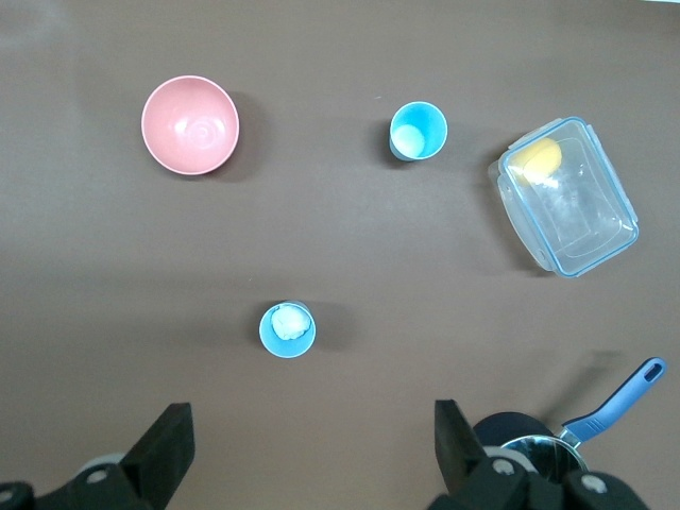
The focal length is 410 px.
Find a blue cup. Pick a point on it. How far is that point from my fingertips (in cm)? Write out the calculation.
Where the fingertips would meet: pixel (315, 406), depth ≈ 16.4 cm
Blue cup: pixel (419, 128), depth ≈ 61.9 cm
Ahead = object depth - fingertip depth = 61.9 - 16.4 = 45.5 cm
Right of the fingertips ≈ 12.6 cm
Down from the fingertips ≈ -25.4 cm
Total distance = √(ahead² + right² + down²) = √(45.5² + 12.6² + (-25.4)²) = 53.6 cm
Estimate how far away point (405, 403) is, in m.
0.66
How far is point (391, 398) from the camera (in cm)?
66.1
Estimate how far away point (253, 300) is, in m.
0.64
